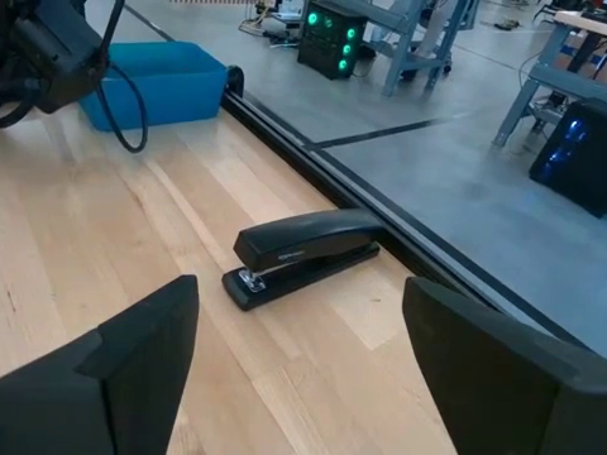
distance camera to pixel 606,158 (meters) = 2.377
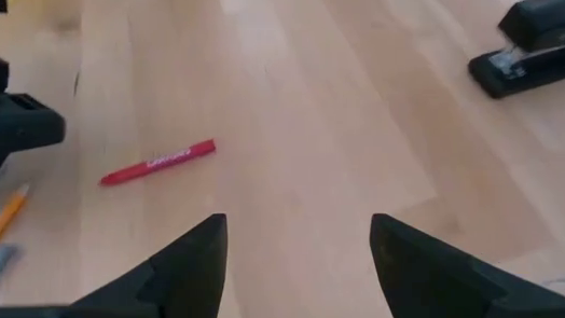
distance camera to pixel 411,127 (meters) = 0.254
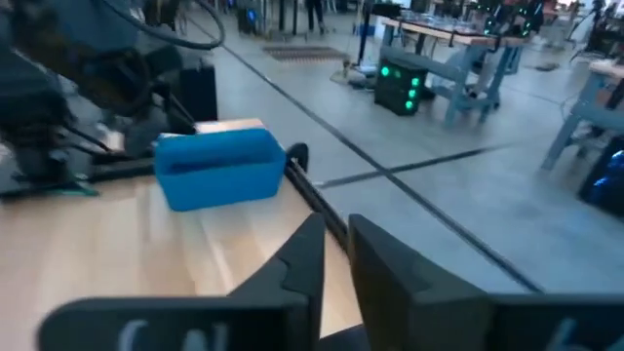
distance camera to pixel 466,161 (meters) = 2.582
